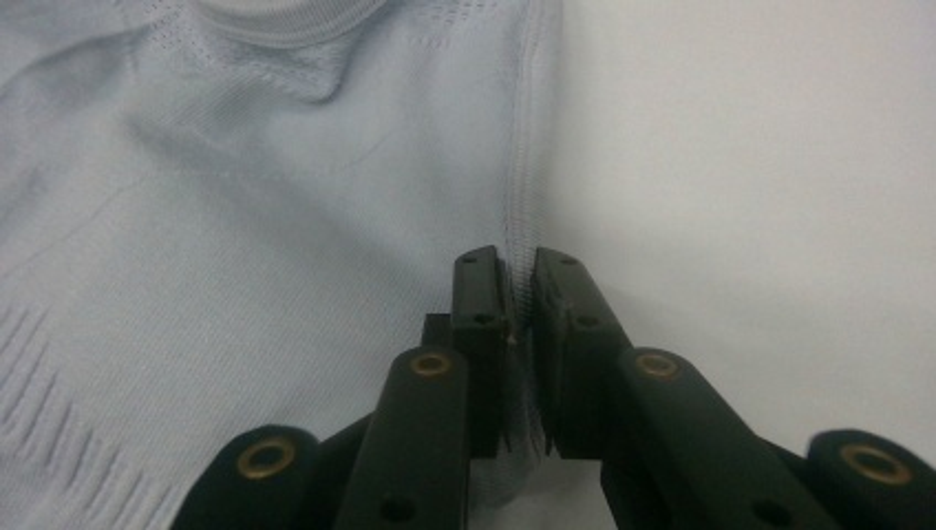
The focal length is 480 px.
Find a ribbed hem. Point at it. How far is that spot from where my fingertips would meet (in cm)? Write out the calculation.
Where the fingertips would meet: pixel (505, 292), depth ≈ 11.2 cm
Ribbed hem: pixel (274, 23), depth ≈ 14.8 cm
Ahead = object depth − fingertip depth = 14.8 − 11.2 = 3.6 cm
Right of the fingertips ≈ -6.9 cm
Down from the fingertips ≈ -8.1 cm
Total distance = √(ahead² + right² + down²) = √(3.6² + (-6.9)² + (-8.1)²) = 11.2 cm
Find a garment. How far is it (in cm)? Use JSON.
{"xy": [263, 160], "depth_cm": 14.4}
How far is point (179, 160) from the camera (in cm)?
14.3
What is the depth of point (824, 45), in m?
0.17
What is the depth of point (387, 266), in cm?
11.8
